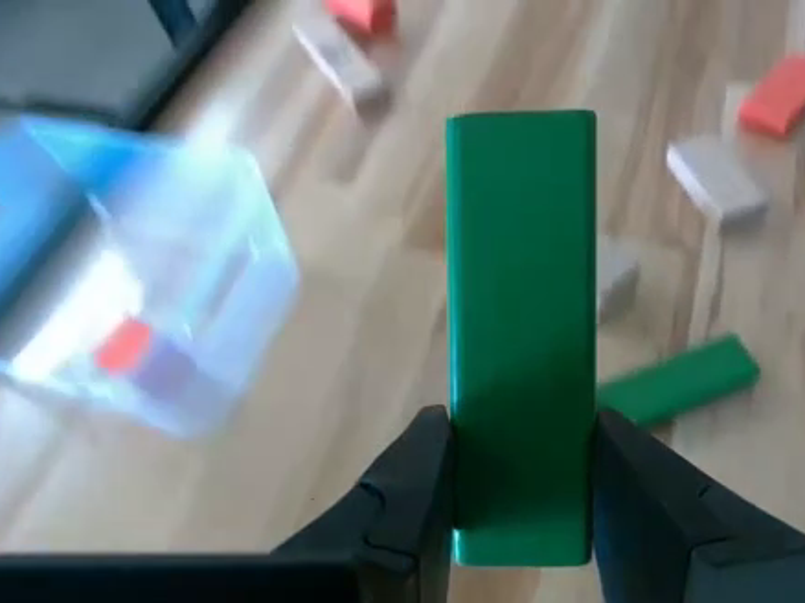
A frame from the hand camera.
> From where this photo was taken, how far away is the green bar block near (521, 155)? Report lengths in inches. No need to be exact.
It's roughly 4 inches from the lens.
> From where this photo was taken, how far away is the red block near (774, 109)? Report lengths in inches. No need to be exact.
It's roughly 14 inches from the lens.
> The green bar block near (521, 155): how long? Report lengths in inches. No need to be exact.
Estimated 3 inches.
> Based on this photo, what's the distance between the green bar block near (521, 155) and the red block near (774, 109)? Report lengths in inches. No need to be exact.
That's roughly 13 inches.
